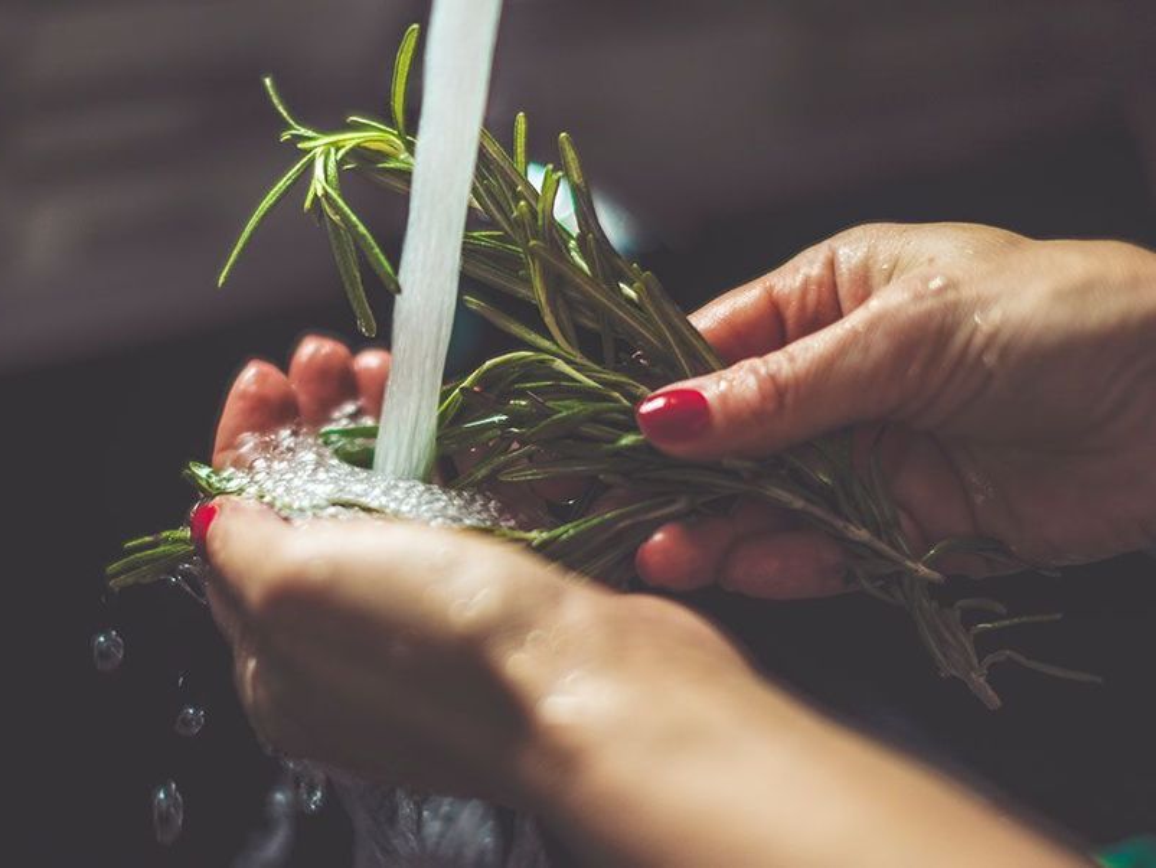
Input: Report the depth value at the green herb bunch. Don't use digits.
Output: three hundred sixty-five millimetres
